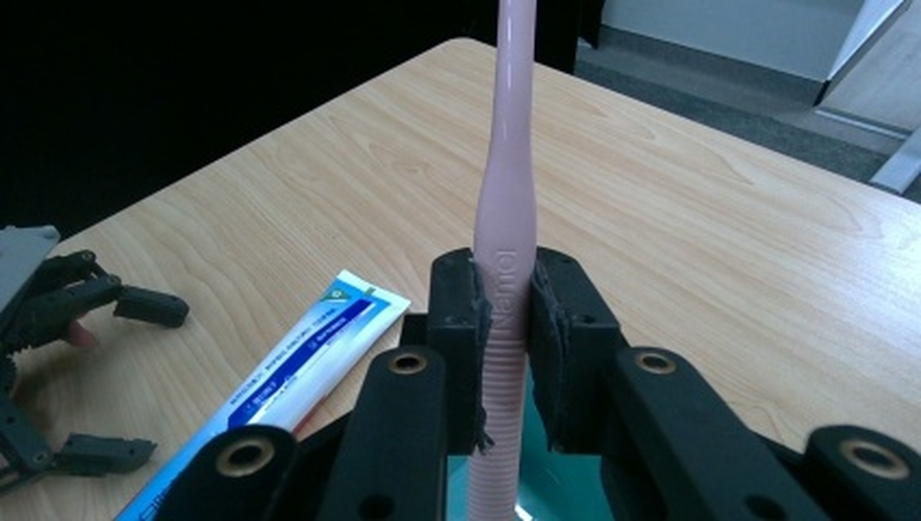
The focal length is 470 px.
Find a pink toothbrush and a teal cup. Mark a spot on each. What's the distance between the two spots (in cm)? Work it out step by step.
Pink toothbrush: at (505, 196), depth ~ 9.1 cm
Teal cup: at (554, 480), depth ~ 22.1 cm
Gap in the image plane ~ 12.2 cm
Depth gap = 22.1 - 9.1 = 13.0 cm
Distance = sqrt(gap in the image plane**2 + depth gap**2) = sqrt(12.2**2 + 13.0**2) = 17.8 cm
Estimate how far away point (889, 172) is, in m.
1.108
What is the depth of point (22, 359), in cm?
32.3
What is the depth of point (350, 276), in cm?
32.4
